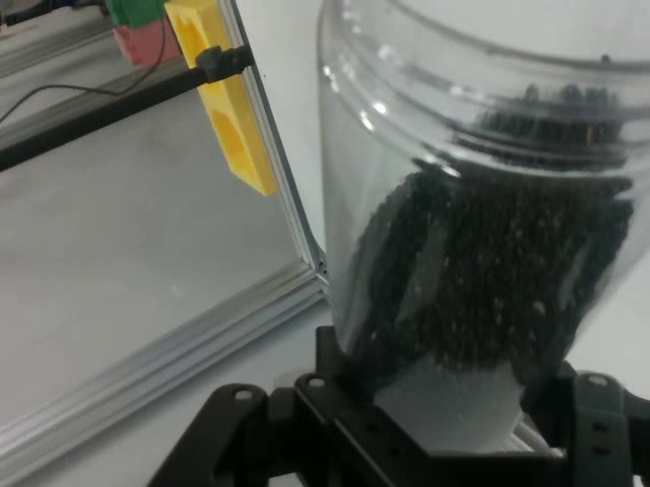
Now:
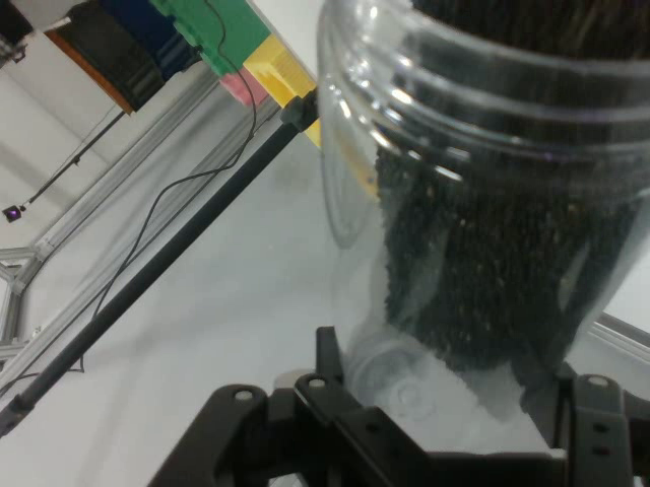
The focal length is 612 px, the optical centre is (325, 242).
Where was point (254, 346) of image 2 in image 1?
[66, 298]
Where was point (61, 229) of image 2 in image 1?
out of view
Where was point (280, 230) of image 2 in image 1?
[132, 194]
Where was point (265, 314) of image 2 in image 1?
[89, 269]
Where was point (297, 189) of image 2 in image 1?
[163, 160]
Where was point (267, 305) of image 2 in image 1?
[94, 262]
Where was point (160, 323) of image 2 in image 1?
out of view
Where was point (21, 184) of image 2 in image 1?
out of view
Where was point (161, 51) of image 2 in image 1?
out of view
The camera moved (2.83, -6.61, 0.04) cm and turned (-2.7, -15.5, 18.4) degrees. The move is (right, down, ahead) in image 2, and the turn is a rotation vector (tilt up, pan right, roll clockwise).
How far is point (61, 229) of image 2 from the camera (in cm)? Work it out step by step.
In image 1: out of view, so can't triangulate
Depth by eye ≈ 252.5 cm
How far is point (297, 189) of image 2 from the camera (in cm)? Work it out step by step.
In image 1: (163, 160)
Lens distortion: small
Without the rotation = (163, 160) rotated by (2.7, 15.5, -18.4) degrees = (308, 162)
Disparity in y = 162 − 189 = -27 px
Pixels from centre = 162 − 242 = -80 px
Depth = (focal length × move down − pixels from centre × move ahead) / disparity = (612 × (-6.61) − (-80) × 0.04) / (-27) = (-4045.32 − (-3.2)) / (-27) = -4042.12 / (-27) = 149.7 cm
